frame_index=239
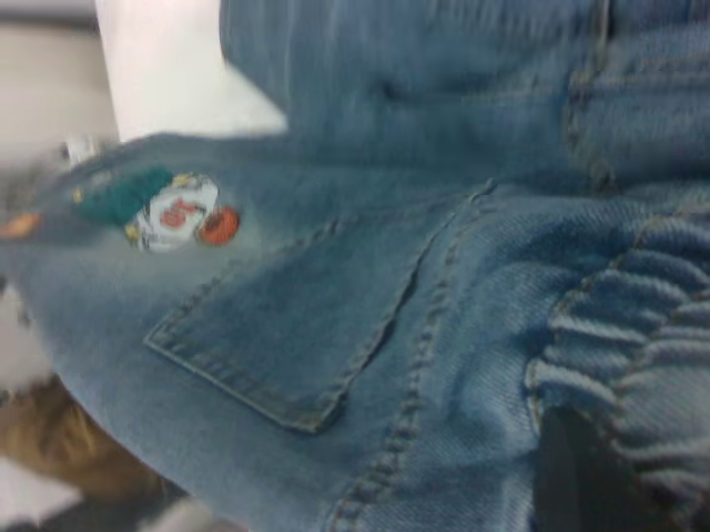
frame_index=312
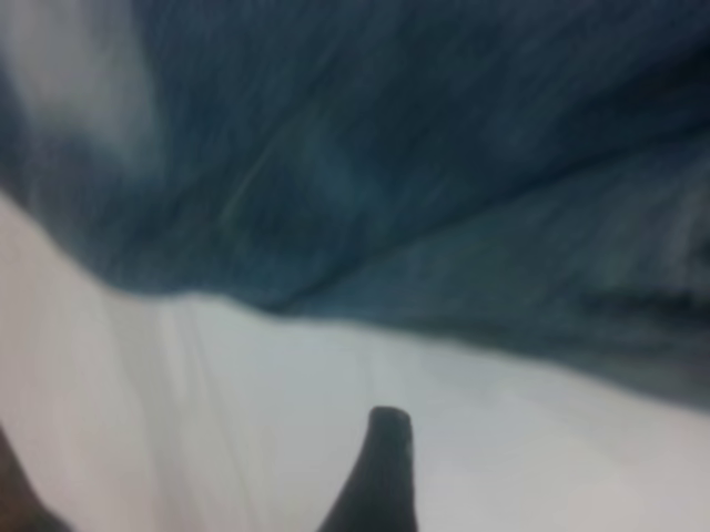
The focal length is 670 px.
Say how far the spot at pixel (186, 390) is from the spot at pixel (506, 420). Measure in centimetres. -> 19.9 cm.
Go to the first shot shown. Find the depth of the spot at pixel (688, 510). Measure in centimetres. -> 11.0 cm.
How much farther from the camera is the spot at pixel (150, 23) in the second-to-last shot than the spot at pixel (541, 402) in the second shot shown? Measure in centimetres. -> 54.6 cm.
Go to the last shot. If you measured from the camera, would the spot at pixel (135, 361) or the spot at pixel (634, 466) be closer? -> The spot at pixel (634, 466).
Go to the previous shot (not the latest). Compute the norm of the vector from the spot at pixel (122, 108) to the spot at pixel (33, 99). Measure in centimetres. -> 11.9 cm.
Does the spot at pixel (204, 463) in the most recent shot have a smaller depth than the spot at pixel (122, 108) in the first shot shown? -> Yep.
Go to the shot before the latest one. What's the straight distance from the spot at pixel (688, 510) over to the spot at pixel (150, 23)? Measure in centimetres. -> 72.5 cm.
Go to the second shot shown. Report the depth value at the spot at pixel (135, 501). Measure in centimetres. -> 48.5 cm.
